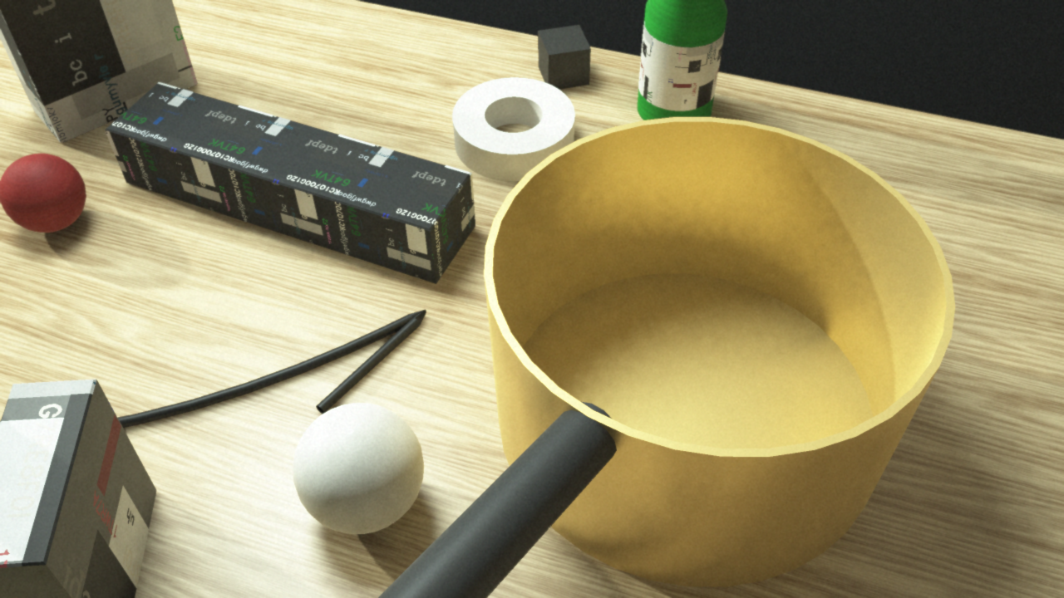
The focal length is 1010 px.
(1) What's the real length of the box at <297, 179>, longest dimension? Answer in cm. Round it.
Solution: 19 cm.
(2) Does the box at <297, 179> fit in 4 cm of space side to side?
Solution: Nope.
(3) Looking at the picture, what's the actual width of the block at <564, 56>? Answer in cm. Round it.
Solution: 3 cm.
